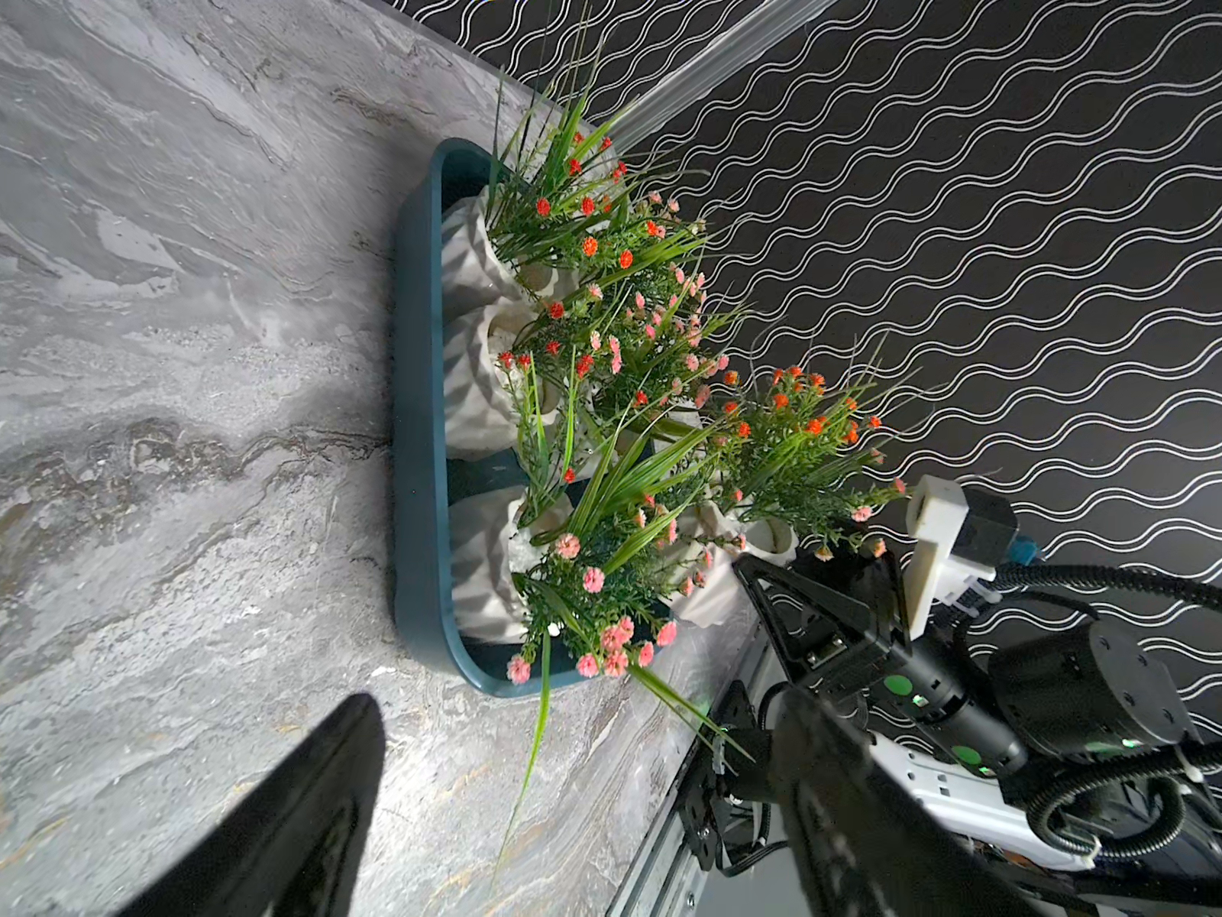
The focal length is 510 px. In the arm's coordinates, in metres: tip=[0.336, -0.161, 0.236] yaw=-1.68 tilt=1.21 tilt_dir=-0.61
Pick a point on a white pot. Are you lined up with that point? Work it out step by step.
White pot: at (494, 549)
Going straight down, the gripper lands at: (169, 729)
Gap right in the image: about 0.104 m
Gap up in the image: about 0.083 m
Image right, in the arm's axes = (cos(yaw), sin(yaw)) = (cos(-1.68), sin(-1.68)) = (-0.109, -0.994)
Image up, in the arm's axes = (-sin(yaw), cos(yaw)) = (0.994, -0.109)
Move = gap right * image right + gap up * image up = 0.104 * (-0.109, -0.994) + 0.083 * (0.994, -0.109) = (0.071, -0.112) m
New position = tip + move = (0.336, -0.161) + (0.071, -0.112) = (0.407, -0.273) m
Length of the move = sqrt(0.071^2 + (-0.112)^2) = 0.133 m
Lined up (within 0.02 m)? 0.133 >= 0.02, so no
